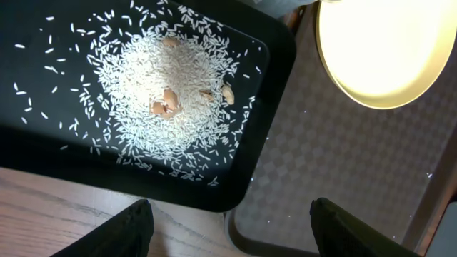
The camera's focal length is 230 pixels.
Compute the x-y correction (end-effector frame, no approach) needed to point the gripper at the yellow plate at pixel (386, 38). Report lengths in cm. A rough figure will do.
Right 19 cm, then up 5 cm

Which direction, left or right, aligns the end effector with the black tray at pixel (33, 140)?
Left

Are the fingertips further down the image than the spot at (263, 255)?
No

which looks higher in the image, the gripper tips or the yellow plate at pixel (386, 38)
The yellow plate at pixel (386, 38)

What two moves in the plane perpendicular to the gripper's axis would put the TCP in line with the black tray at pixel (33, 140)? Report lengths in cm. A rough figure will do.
Left 18 cm, then down 3 cm

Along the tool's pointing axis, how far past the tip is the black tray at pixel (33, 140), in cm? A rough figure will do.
11 cm

